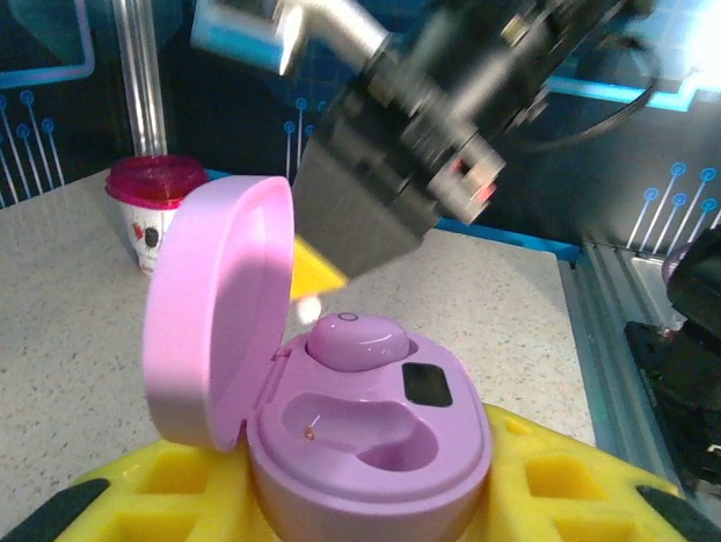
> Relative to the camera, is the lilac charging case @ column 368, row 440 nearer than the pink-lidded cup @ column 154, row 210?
Yes
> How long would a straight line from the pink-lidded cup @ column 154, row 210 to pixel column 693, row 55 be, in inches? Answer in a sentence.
The Euclidean distance from the pink-lidded cup @ column 154, row 210 to pixel column 693, row 55 measures 24.9 in.
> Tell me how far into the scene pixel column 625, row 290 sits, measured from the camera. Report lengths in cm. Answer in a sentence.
The range from the camera to pixel column 625, row 290 is 54.8 cm.
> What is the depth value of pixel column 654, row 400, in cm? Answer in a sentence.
Along the camera's viewing axis, pixel column 654, row 400 is 38.3 cm out.
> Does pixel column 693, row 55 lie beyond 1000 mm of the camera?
No
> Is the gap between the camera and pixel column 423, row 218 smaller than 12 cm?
No
